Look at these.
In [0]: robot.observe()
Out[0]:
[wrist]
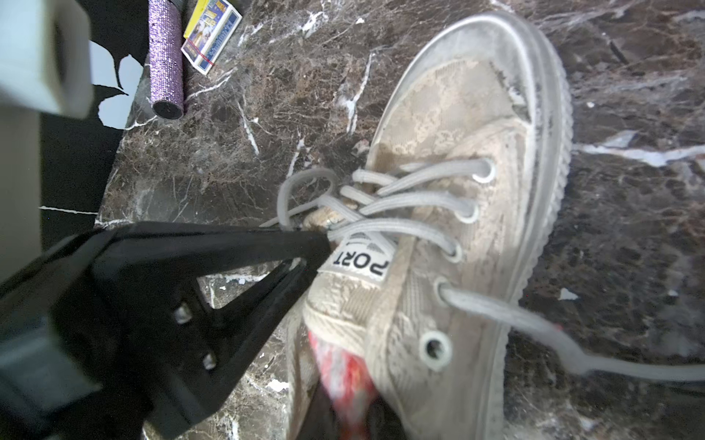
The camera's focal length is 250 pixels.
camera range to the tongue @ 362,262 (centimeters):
9.0
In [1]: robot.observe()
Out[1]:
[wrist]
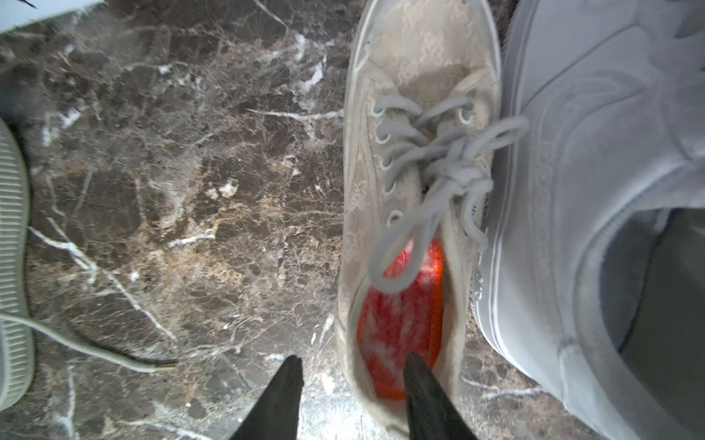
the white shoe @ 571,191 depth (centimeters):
9.8
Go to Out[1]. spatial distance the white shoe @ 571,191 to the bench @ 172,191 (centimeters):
25.9
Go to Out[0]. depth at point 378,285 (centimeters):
8.2
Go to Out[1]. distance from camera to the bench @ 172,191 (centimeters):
20.6
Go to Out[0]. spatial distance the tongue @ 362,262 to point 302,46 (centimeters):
26.5
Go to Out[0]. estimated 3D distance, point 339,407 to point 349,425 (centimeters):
0.6
